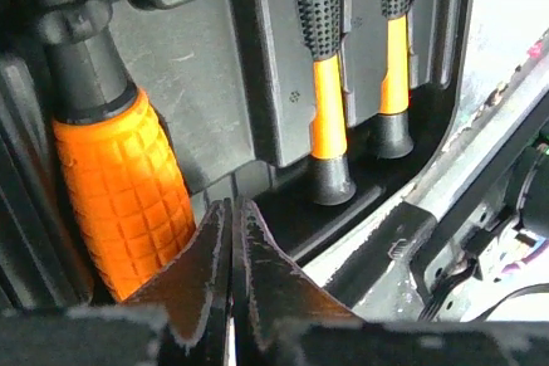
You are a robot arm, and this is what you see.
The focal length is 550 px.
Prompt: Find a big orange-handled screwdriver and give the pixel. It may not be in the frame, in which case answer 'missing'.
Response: <118, 198>

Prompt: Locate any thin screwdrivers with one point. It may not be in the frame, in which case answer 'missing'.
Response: <319, 3>

